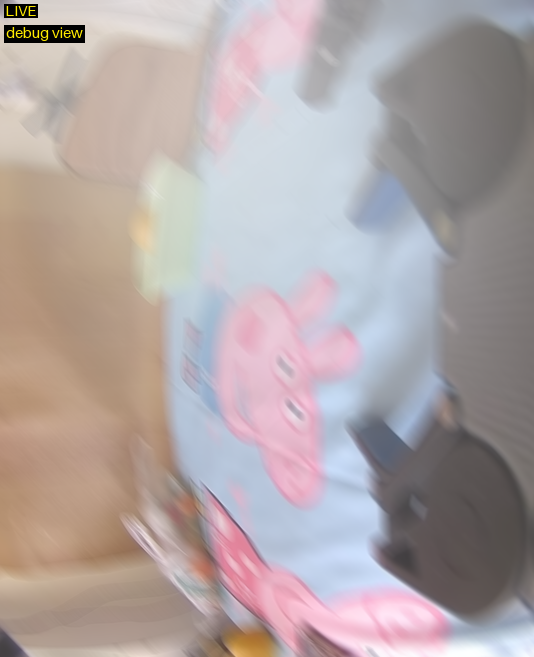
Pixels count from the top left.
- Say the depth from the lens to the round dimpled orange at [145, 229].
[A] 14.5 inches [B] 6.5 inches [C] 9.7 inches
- A
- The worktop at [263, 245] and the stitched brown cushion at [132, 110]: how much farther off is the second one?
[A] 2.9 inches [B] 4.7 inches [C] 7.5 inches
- C
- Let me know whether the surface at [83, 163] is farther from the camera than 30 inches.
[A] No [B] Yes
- A
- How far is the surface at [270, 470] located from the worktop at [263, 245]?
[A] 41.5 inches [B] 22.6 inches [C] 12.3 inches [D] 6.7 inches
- D
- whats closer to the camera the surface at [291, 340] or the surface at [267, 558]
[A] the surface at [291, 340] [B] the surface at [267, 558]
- A
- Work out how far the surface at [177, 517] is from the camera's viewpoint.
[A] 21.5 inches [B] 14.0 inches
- B
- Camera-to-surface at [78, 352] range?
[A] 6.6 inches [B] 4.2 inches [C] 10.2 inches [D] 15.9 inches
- D
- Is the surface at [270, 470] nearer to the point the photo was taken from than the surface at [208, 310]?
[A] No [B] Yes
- B
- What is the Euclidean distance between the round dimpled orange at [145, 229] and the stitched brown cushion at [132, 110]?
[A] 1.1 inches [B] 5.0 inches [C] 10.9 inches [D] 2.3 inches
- C
